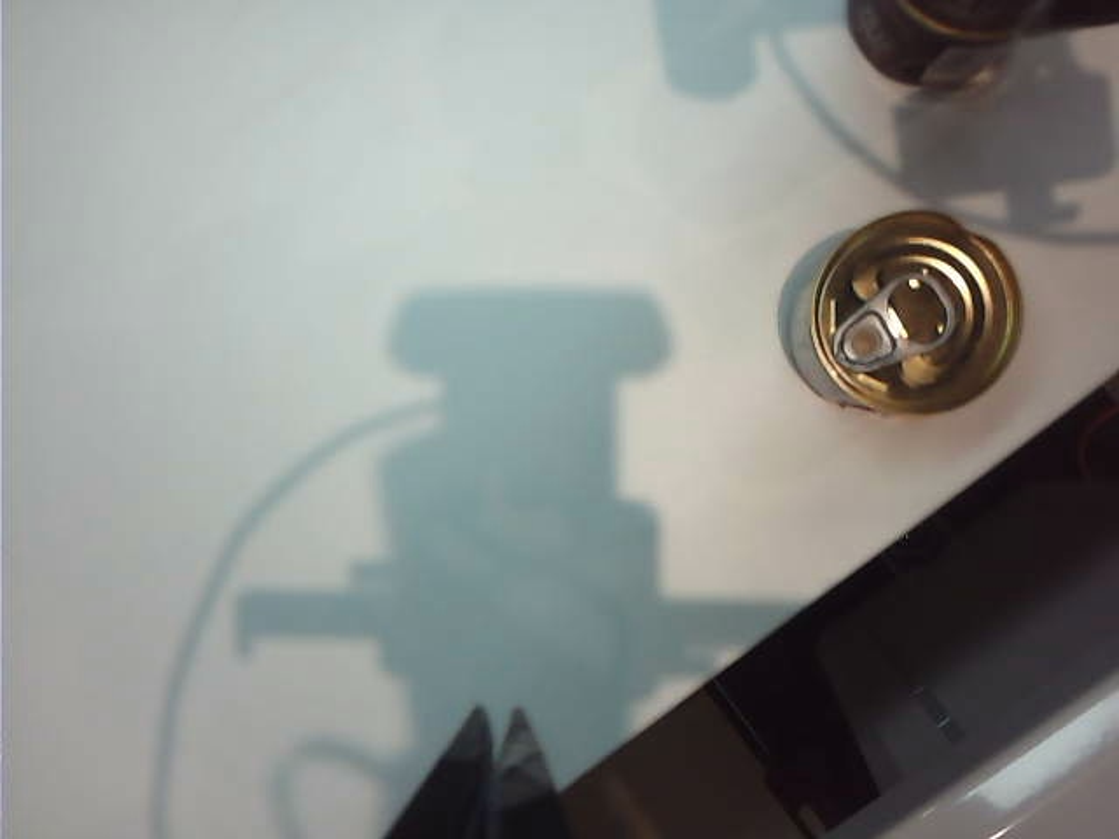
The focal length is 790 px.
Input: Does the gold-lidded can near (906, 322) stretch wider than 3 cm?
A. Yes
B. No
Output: A. Yes
